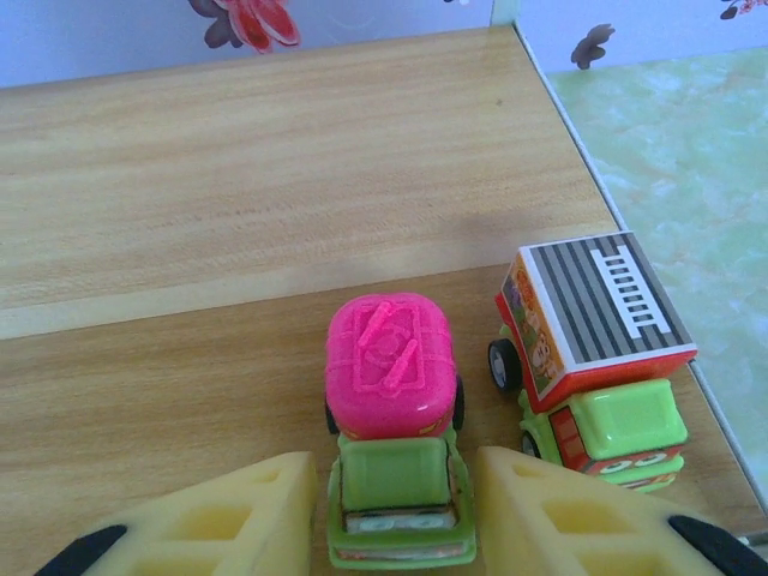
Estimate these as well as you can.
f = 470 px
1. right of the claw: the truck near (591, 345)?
Yes.
